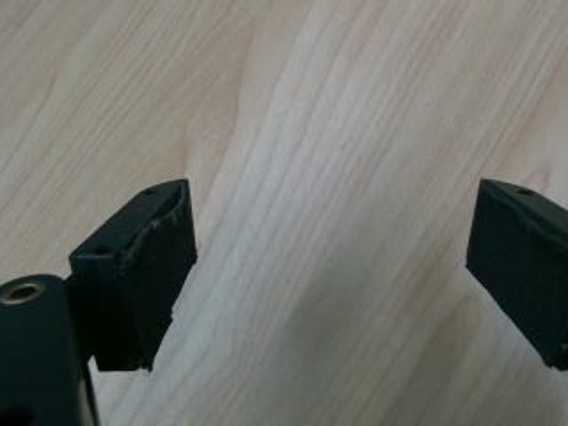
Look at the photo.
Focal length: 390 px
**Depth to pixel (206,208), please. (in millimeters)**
Roughly 155 mm

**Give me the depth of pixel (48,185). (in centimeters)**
Roughly 18.5 cm

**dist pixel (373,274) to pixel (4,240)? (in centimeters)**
Roughly 16.6 cm

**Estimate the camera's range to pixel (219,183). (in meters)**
Roughly 0.157 m

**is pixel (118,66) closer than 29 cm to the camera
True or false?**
True

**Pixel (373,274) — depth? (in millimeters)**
Roughly 126 mm

